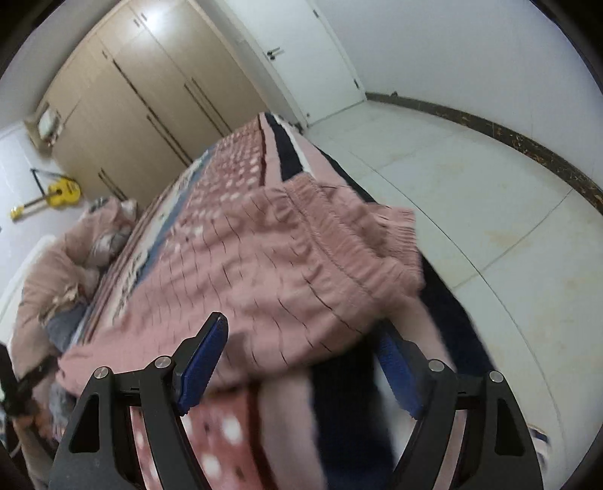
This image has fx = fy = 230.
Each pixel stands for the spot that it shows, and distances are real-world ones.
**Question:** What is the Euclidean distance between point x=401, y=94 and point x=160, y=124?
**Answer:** 2.13m

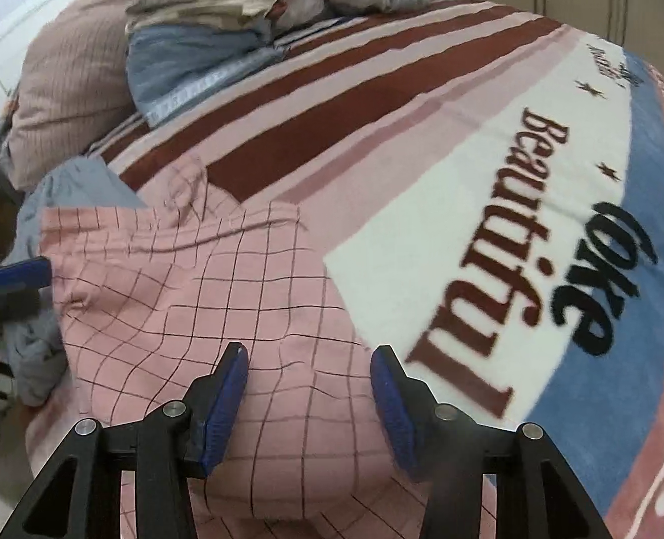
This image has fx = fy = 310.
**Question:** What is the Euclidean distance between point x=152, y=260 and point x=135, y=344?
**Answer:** 0.05m

